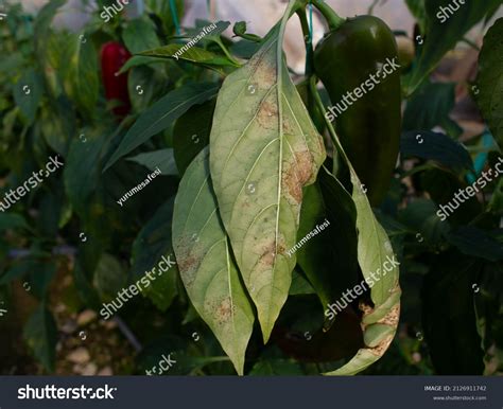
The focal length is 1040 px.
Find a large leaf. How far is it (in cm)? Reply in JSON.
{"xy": [264, 172], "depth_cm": 45.5}
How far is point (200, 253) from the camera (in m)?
0.47
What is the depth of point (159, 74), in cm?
78.4
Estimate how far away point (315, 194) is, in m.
0.49
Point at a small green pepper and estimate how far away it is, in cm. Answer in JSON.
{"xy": [363, 96], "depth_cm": 53.3}
